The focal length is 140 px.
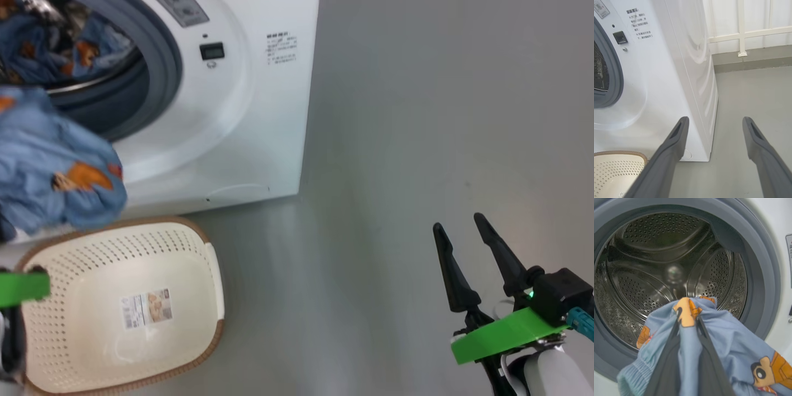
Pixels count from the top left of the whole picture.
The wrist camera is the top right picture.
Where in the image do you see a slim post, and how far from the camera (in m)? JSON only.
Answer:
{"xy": [740, 16], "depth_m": 0.802}

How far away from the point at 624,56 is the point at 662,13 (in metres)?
0.13

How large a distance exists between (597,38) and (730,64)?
2.610 feet

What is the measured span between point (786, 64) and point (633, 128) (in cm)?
95.5

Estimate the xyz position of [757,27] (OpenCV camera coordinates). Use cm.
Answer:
(43.4, -48.9, 85.2)

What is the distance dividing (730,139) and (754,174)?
0.15 metres

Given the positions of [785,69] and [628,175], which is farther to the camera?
[785,69]

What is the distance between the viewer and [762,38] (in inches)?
36.41

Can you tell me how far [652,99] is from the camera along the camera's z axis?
0.34m

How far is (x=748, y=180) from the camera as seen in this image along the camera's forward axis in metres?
0.41

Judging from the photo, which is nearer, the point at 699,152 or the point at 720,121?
the point at 699,152

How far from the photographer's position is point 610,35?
0.906ft

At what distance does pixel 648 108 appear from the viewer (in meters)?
0.36

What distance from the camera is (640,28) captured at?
234mm

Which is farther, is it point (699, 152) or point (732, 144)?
point (732, 144)

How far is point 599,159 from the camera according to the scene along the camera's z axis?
0.51 m

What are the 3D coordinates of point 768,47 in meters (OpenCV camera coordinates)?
(0.575, -0.399, 0.955)

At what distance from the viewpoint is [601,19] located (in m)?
0.26
